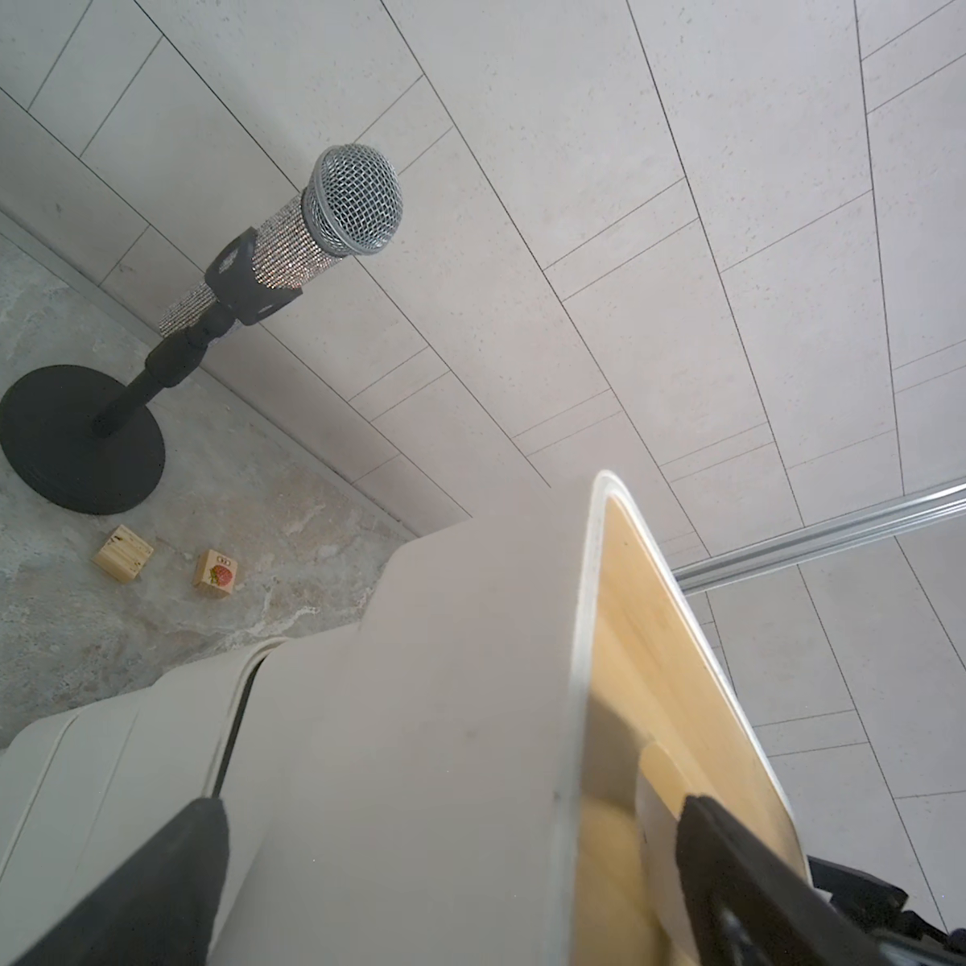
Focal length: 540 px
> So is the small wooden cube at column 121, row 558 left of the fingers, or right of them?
left
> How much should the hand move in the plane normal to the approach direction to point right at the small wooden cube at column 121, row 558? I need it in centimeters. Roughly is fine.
left 25 and down 12
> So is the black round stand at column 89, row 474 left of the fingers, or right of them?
left
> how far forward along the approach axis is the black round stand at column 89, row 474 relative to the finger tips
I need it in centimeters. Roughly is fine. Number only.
31
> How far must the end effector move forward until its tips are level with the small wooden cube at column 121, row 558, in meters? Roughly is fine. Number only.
0.28
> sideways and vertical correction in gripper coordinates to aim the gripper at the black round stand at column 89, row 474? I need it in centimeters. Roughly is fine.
left 27 and down 7
